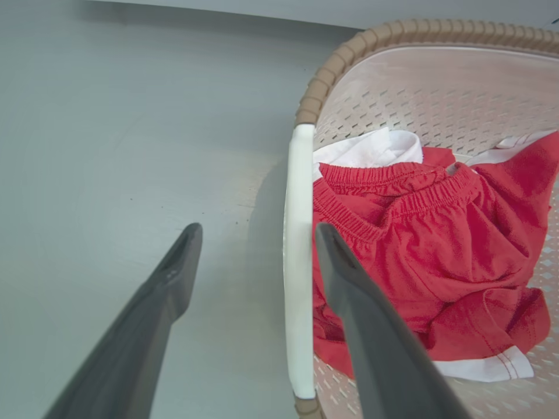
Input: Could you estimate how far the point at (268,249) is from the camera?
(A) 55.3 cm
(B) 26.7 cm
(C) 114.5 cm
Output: (B) 26.7 cm
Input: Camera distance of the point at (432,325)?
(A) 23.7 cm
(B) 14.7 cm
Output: (A) 23.7 cm
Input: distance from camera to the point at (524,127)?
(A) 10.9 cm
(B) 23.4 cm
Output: (B) 23.4 cm
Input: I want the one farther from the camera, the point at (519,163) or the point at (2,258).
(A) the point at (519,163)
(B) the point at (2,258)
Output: (A) the point at (519,163)
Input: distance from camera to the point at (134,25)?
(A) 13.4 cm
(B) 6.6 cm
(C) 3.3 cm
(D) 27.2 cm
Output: (D) 27.2 cm
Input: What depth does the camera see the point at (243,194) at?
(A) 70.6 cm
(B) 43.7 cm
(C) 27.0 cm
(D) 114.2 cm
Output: (C) 27.0 cm
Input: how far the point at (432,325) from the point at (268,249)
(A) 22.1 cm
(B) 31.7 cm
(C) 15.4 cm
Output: (C) 15.4 cm
